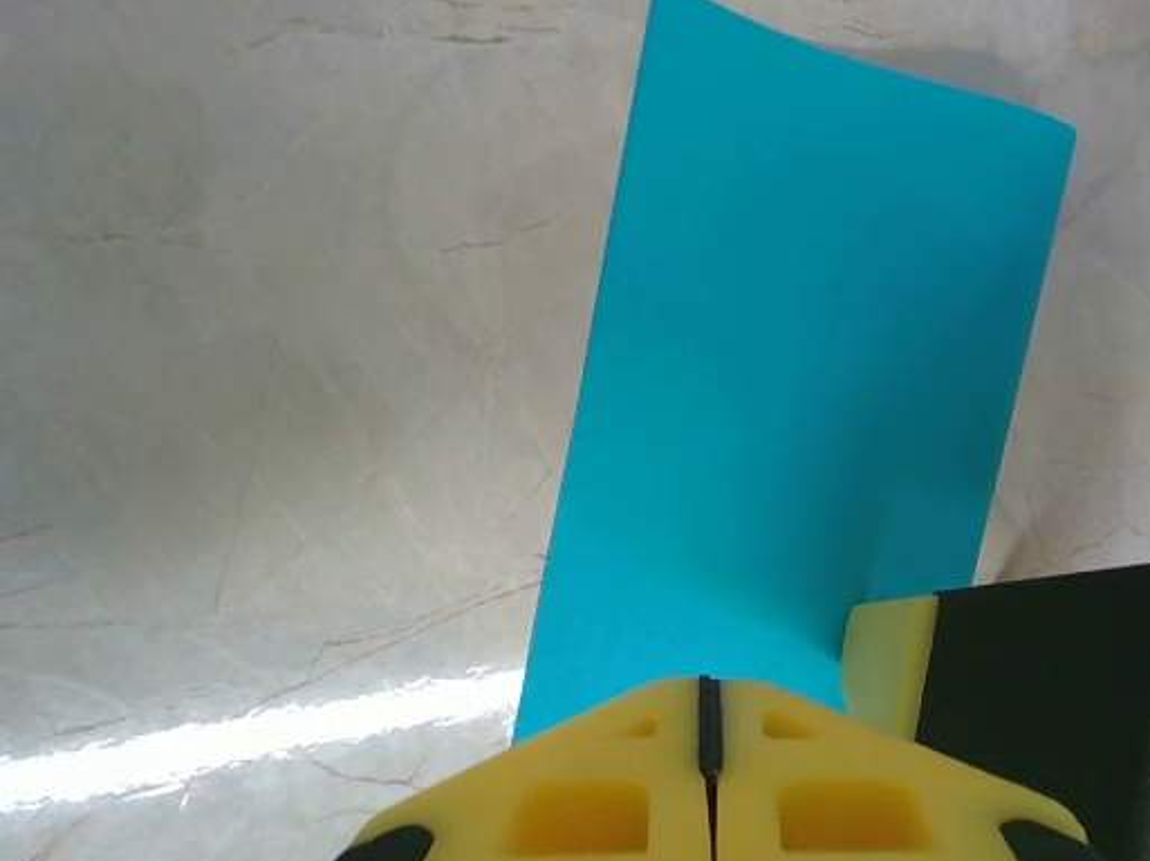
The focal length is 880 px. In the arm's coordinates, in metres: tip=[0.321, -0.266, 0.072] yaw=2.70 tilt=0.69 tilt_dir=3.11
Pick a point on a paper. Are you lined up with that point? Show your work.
Paper: pixel (835, 223)
Going straight down, the gripper lands at: (500, 571)
Offset right in the image ≈ 0.066 m
Offset up in the image ≈ 0.051 m
Image right, in the arm's axes = (cos(yaw), sin(yaw)) = (cos(2.70), sin(2.70)) = (-0.904, 0.427)
Image up, in the arm's axes = (-sin(yaw), cos(yaw)) = (-0.427, -0.904)
Move = offset right × image right + offset up × image up = 0.066 × (-0.904, 0.427) + 0.051 × (-0.427, -0.904) = (-0.081, -0.018) m
Goal = tip + move = (0.321, -0.266) + (-0.081, -0.018) = (0.240, -0.284) m
Distance to move = √((-0.081)² + (-0.018)²) = 0.083 m
Lined up (within 0.02 m)? 0.083 ≥ 0.02, so no
